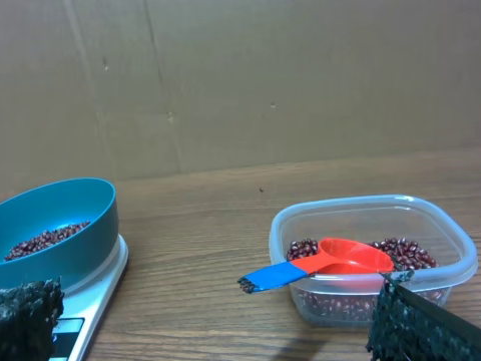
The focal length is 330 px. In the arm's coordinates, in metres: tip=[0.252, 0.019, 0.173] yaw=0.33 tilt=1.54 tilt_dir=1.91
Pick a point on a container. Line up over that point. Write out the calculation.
Container: pixel (335, 297)
Where the gripper would land: below the picture
Error right in the picture: about 0.071 m
Error up in the picture: about 0.120 m
Picture right, in the arm's axes = (cos(yaw), sin(yaw)) = (cos(0.33), sin(0.33)) = (0.946, 0.324)
Picture up, in the arm's axes = (-sin(yaw), cos(yaw)) = (-0.324, 0.946)
Move = error right * picture right + error up * picture up = 0.071 * (0.946, 0.324) + 0.120 * (-0.324, 0.946) = (0.028, 0.137) m
Target = tip + move = (0.252, 0.019) + (0.028, 0.137) = (0.280, 0.156) m
Distance to move = sqrt(0.028^2 + 0.137^2) = 0.140 m
Lined up before moving (within 0.02 m)? 0.140 >= 0.02, so no
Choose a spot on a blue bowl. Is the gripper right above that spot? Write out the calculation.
Blue bowl: pixel (74, 201)
Where the gripper would land: below the picture
Error right in the picture: about -0.213 m
Error up in the picture: about 0.298 m
Picture right, in the arm's axes = (cos(yaw), sin(yaw)) = (cos(0.33), sin(0.33)) = (0.946, 0.324)
Picture up, in the arm's axes = (-sin(yaw), cos(yaw)) = (-0.324, 0.946)
Move = error right * picture right + error up * picture up = -0.213 * (0.946, 0.324) + 0.298 * (-0.324, 0.946) = (-0.298, 0.213) m
Target = tip + move = (0.252, 0.019) + (-0.298, 0.213) = (-0.046, 0.232) m
Distance to move = sqrt((-0.298)^2 + 0.213^2) = 0.366 m
Lined up (within 0.02 m)? 0.366 >= 0.02, so no
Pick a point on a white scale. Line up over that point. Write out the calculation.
White scale: pixel (87, 295)
Where the gripper would land: below the picture
Error right in the picture: about -0.168 m
Error up in the picture: about 0.180 m
Picture right, in the arm's axes = (cos(yaw), sin(yaw)) = (cos(0.33), sin(0.33)) = (0.946, 0.324)
Picture up, in the arm's axes = (-sin(yaw), cos(yaw)) = (-0.324, 0.946)
Move = error right * picture right + error up * picture up = -0.168 * (0.946, 0.324) + 0.180 * (-0.324, 0.946) = (-0.217, 0.116) m
Target = tip + move = (0.252, 0.019) + (-0.217, 0.116) = (0.035, 0.135) m
Distance to move = sqrt((-0.217)^2 + 0.116^2) = 0.246 m
Lined up before moving (within 0.02 m)? 0.246 >= 0.02, so no
